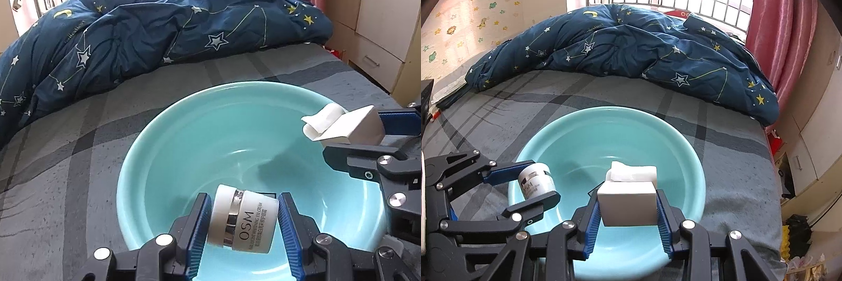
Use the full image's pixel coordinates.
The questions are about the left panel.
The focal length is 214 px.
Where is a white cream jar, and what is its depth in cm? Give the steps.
Pixel: (243, 223)
Endpoints: (211, 212), (275, 226)
Apparent span = sqrt((275 - 211)**2 + (226 - 212)**2) = 66 px
Physical span ~ 3.4 cm
Distance from the camera = focal length * physical span / apparent span = 214 * 3.4 / 66 = 11.0 cm
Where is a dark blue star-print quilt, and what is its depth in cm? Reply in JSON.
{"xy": [142, 35], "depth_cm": 43.8}
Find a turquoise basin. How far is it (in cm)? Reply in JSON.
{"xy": [149, 147], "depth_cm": 23.0}
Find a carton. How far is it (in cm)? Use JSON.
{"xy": [347, 126], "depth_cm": 12.6}
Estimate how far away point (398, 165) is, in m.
0.08
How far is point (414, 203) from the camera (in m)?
0.06
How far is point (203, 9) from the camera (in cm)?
44.1
